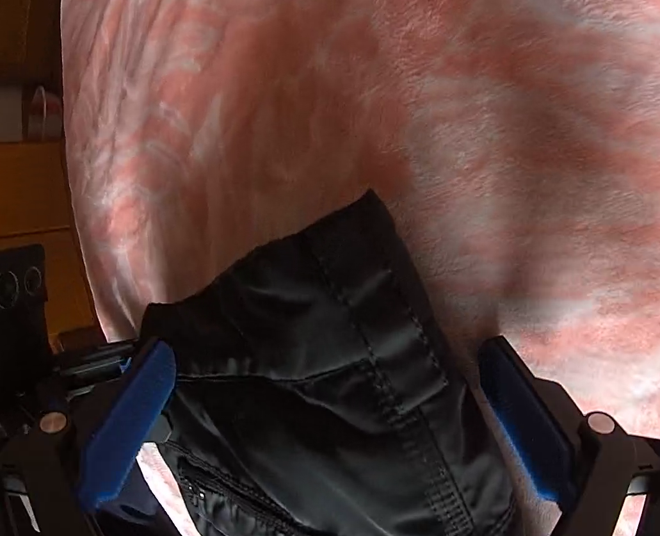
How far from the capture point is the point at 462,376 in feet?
0.431

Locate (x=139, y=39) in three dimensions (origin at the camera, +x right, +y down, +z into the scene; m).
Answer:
(-0.129, -0.151, 0.208)

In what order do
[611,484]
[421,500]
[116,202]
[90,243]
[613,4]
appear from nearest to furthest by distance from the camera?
[611,484] < [613,4] < [421,500] < [116,202] < [90,243]

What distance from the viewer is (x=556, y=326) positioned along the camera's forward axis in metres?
0.112

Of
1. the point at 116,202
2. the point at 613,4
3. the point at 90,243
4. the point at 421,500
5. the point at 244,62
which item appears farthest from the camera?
the point at 90,243

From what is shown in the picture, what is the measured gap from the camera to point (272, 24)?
0.487ft

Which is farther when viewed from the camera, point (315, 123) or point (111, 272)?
point (111, 272)

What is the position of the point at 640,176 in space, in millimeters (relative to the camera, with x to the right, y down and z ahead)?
(93, -25, 88)

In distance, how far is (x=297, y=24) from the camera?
0.142 metres

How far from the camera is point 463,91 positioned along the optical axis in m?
0.114

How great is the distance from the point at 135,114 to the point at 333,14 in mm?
157

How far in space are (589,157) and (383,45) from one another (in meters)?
0.082

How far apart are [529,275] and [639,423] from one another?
0.072m

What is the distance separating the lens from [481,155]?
11.6cm

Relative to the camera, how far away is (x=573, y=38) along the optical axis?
8.9 cm

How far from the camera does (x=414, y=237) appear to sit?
13.5cm

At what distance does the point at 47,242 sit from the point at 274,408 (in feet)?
4.874

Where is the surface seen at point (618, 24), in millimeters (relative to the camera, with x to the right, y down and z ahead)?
(90, -72, 78)

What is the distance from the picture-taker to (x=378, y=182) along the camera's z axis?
138mm

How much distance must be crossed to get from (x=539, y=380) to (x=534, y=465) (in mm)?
25

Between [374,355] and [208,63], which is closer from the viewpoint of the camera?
[374,355]

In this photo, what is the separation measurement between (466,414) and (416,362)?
0.028m
